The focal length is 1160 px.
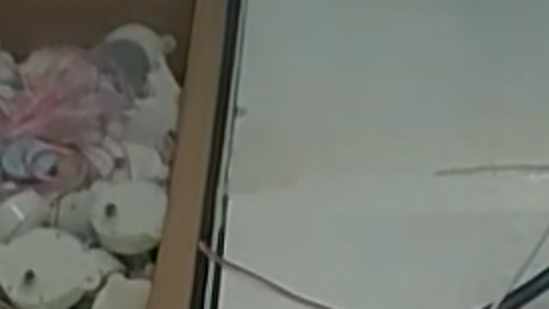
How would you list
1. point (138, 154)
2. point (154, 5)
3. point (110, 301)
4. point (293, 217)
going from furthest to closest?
point (154, 5) → point (138, 154) → point (110, 301) → point (293, 217)

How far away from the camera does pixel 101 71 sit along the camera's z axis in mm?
571

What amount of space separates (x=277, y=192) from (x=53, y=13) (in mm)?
317

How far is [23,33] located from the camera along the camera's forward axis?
662 millimetres

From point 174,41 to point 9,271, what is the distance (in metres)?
0.192

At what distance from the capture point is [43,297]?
0.444m

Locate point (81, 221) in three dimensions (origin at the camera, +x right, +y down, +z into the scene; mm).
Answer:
(-78, 28, 486)

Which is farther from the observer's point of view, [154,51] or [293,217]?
[154,51]

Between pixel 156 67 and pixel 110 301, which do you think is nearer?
pixel 110 301

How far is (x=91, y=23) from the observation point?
2.061 ft

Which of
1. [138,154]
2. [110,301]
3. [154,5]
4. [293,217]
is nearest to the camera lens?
[293,217]

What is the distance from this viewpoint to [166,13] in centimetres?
60.0

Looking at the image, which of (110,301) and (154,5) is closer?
(110,301)

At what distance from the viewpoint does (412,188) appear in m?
0.342

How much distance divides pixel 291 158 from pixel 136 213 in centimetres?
15.9

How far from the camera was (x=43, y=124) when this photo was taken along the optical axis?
53.4 centimetres

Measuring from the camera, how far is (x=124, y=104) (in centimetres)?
55.7

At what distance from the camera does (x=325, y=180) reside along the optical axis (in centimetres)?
34.0

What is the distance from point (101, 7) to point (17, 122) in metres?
0.109

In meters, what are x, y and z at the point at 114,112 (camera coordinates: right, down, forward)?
(-0.074, -0.019, 0.552)

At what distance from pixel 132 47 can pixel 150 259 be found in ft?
0.478

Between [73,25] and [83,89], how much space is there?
84mm

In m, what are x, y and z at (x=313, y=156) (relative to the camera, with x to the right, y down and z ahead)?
(0.012, 0.001, 0.341)
